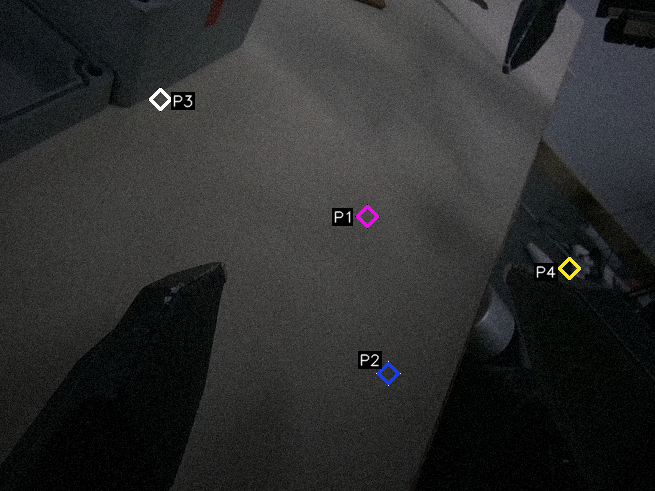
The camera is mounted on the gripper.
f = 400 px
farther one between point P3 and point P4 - Point P4
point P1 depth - 18.4 cm
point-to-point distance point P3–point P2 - 13.6 cm
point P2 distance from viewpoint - 15.1 cm
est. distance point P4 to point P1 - 151.3 cm
